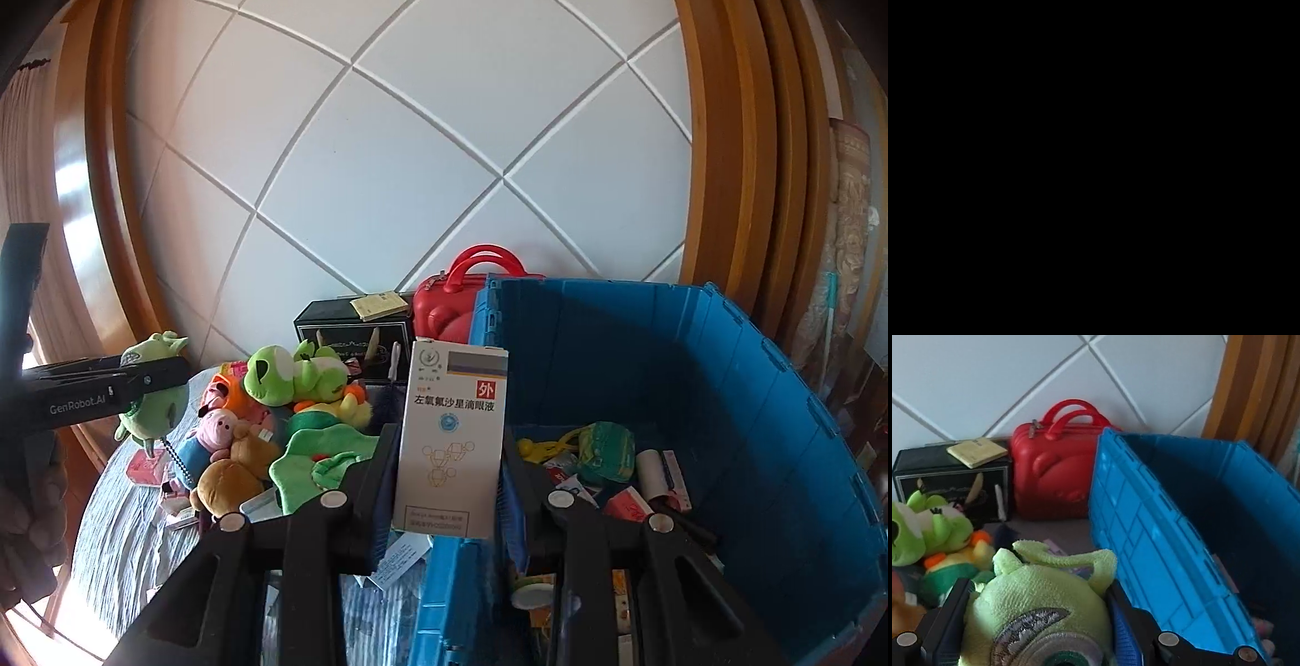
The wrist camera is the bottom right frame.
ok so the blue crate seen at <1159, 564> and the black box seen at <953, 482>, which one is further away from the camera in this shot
I think the black box.
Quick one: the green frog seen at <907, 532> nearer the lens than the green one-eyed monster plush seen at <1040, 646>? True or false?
false
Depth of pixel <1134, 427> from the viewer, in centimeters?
Somewhere near 86.2 centimeters.
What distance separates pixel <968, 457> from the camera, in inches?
The depth is 22.6 inches.
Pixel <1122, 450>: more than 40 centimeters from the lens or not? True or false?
true
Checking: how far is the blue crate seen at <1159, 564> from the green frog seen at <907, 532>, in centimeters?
Close to 38.7 centimeters.
